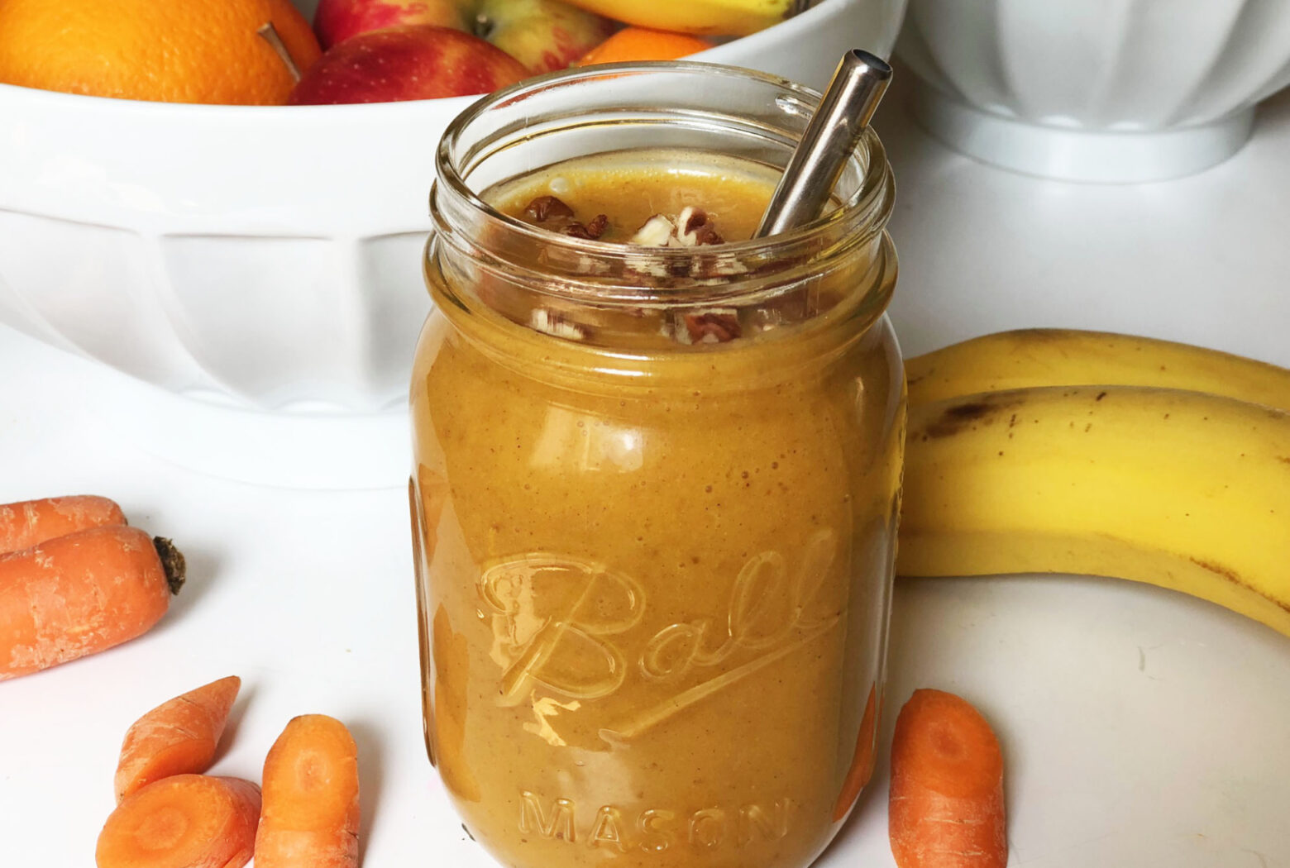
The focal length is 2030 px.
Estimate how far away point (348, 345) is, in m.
0.408
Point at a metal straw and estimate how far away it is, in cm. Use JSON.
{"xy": [827, 142], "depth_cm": 32.3}
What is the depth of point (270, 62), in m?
0.430
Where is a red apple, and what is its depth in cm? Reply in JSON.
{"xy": [407, 69], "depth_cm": 41.9}
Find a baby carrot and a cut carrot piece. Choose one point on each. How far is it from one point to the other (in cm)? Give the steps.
Baby carrot: at (310, 797), depth ≈ 36.1 cm
Cut carrot piece: at (946, 787), depth ≈ 36.5 cm
Gap across the image ≈ 11.3 cm
Depth gap = 36.5 - 36.1 = 0.4 cm
Distance = √(gap across the image² + depth gap²) = √(11.3² + 0.4²) = 11.3 cm
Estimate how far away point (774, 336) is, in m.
0.318
